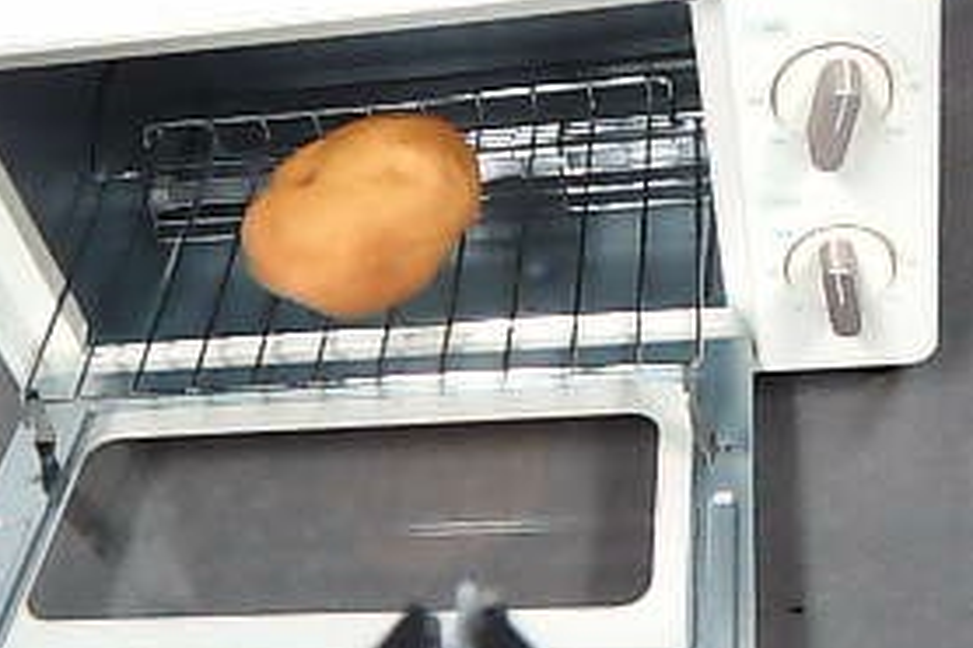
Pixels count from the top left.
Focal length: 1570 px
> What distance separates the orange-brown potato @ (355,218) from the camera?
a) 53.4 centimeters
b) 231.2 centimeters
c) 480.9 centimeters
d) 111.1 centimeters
a)
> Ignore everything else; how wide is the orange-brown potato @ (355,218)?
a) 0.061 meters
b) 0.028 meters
a)
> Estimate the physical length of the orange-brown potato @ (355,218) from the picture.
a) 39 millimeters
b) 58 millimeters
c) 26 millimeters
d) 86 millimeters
d)
